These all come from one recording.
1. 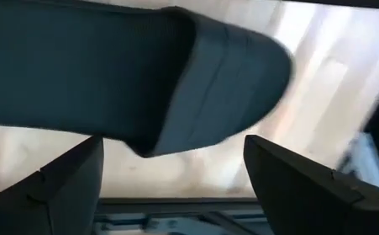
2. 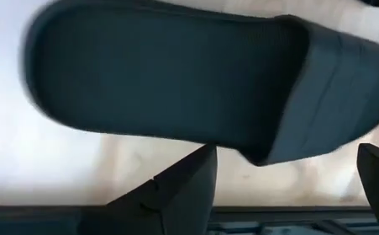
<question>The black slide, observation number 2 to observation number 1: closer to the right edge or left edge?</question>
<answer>left edge</answer>
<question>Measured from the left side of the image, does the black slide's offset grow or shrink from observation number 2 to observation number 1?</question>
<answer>shrink</answer>
